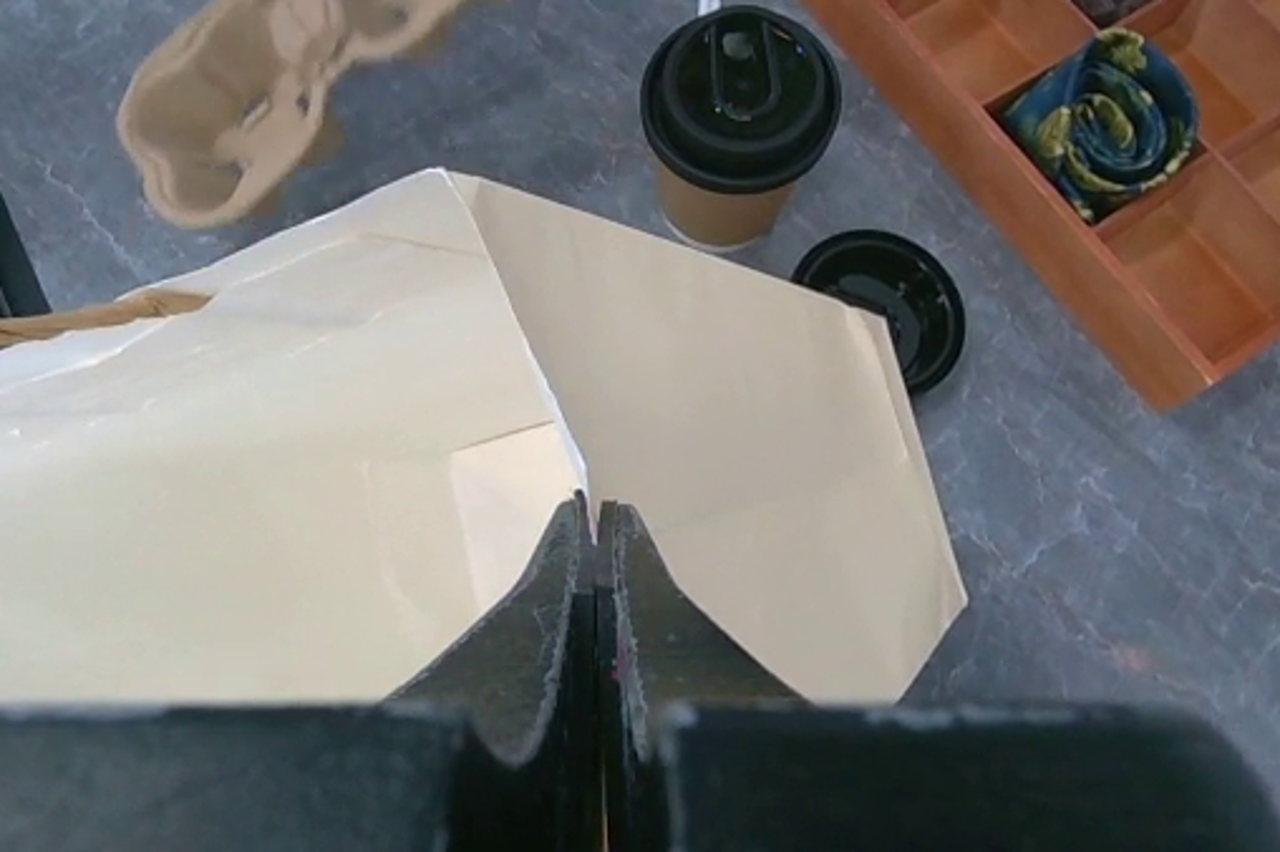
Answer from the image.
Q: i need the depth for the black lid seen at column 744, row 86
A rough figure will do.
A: From the lens, the black lid seen at column 744, row 86 is about 17 in away.
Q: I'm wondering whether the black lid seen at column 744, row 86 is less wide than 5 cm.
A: Nope.
